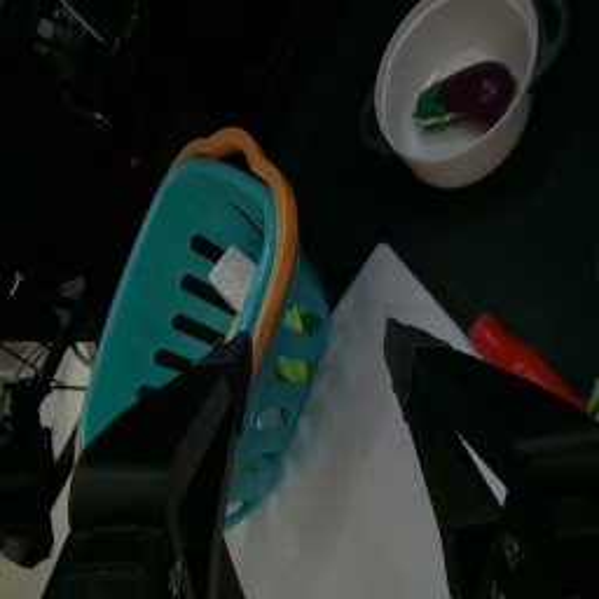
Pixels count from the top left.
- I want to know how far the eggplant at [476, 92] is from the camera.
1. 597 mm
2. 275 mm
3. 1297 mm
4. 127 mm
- 2. 275 mm
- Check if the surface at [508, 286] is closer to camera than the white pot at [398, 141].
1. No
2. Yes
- 2. Yes
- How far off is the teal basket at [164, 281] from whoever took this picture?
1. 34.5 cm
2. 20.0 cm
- 1. 34.5 cm
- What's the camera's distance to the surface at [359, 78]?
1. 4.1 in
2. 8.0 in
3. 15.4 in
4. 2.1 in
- 3. 15.4 in
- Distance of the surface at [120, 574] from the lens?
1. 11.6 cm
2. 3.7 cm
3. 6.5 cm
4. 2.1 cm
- 3. 6.5 cm
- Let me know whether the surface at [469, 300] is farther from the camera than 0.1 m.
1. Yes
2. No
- 1. Yes
